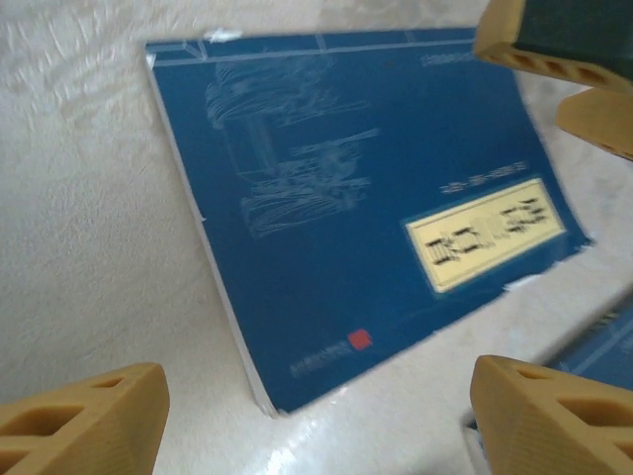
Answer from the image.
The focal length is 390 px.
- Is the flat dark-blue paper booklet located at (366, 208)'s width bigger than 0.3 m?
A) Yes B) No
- B)
